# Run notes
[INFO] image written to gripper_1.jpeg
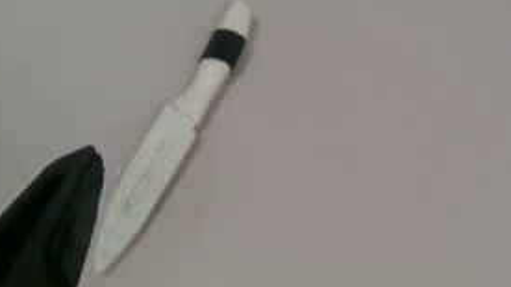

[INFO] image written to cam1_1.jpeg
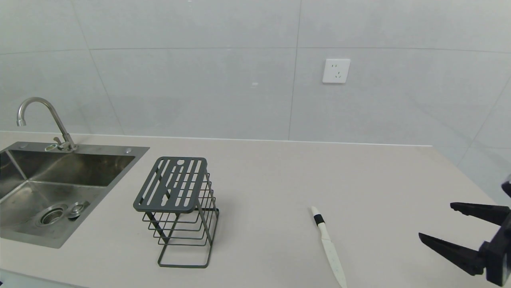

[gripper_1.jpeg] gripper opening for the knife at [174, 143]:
3 cm
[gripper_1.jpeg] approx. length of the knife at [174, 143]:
19 cm
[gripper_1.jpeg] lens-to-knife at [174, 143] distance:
37 cm
